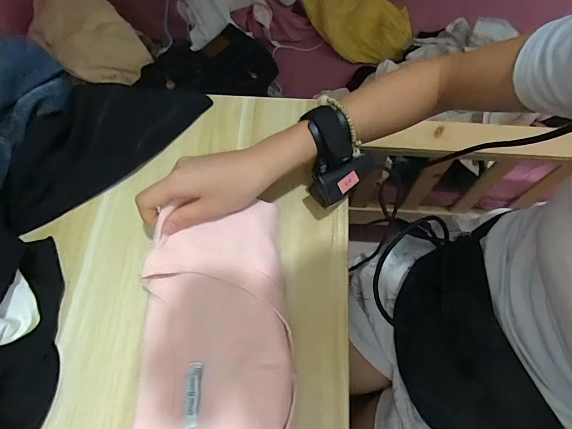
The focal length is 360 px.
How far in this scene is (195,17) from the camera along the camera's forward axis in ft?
2.851

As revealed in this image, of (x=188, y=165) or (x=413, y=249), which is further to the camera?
(x=413, y=249)

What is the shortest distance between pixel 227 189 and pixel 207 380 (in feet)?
0.527

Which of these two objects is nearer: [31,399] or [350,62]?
[31,399]

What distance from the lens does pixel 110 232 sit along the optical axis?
15.41 inches

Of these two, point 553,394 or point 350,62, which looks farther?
point 350,62

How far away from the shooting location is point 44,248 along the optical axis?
384mm

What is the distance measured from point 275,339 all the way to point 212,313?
0.207 ft

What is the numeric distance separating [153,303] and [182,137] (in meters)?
0.188

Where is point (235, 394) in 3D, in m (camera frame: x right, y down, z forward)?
(-0.039, 0.144, 0.307)

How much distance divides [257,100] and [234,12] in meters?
0.562

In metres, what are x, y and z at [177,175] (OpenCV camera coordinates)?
(-0.091, -0.035, 0.317)

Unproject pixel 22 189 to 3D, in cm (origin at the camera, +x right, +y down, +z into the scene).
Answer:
(-26.9, -2.7, 39.5)

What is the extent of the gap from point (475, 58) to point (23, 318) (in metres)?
0.456

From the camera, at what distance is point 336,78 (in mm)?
996

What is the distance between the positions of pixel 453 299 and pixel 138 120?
44.6cm

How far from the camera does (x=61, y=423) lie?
0.335 metres

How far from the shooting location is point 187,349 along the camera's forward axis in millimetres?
334

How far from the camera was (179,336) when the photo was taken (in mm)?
339

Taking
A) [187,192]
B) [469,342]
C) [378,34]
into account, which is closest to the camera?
[187,192]

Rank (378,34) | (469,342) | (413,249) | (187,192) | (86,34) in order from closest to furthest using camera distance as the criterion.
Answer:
1. (187,192)
2. (469,342)
3. (413,249)
4. (86,34)
5. (378,34)

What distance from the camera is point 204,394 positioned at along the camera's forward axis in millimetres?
315

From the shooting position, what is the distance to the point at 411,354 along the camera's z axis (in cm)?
44.7
